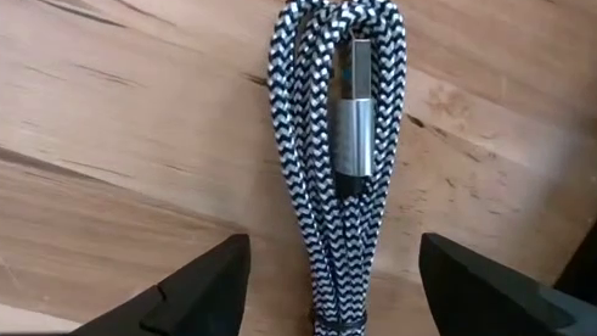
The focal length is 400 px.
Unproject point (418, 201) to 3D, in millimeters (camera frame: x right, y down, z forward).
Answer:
(37, 10, 119)

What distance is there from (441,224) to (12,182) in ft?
0.405

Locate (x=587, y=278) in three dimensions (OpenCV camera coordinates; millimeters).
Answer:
(95, 36, 126)

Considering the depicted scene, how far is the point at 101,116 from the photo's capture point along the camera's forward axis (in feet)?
0.330

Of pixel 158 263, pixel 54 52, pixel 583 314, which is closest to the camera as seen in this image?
pixel 583 314

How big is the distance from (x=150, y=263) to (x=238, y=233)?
0.028 metres

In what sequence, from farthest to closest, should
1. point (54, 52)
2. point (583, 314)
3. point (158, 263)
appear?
point (158, 263)
point (54, 52)
point (583, 314)

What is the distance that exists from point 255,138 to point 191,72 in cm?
2.3

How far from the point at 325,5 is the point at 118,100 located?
5.6 centimetres

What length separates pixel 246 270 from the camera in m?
0.101

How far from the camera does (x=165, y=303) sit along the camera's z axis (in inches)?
2.55

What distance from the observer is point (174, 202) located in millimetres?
110

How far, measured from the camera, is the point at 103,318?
0.200 feet

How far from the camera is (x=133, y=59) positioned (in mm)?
97

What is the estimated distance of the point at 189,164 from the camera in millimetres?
107

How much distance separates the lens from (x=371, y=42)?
0.290ft

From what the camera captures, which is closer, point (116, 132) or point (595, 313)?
point (595, 313)

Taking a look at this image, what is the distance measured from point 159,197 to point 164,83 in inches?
1.24

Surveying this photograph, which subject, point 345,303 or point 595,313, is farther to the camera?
point 345,303

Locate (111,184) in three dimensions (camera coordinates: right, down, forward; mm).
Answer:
(-51, 5, 107)

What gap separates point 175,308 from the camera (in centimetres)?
6.3

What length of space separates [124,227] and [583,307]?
108 millimetres
